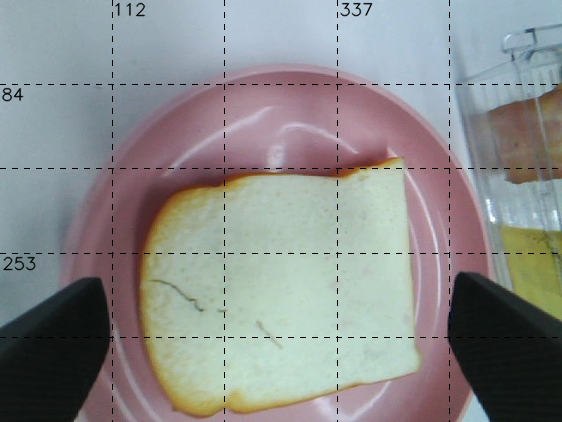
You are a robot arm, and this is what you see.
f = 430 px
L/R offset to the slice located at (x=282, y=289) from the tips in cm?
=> Right 0.2cm
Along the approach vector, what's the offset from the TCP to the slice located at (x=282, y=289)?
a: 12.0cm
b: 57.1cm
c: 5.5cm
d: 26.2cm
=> c
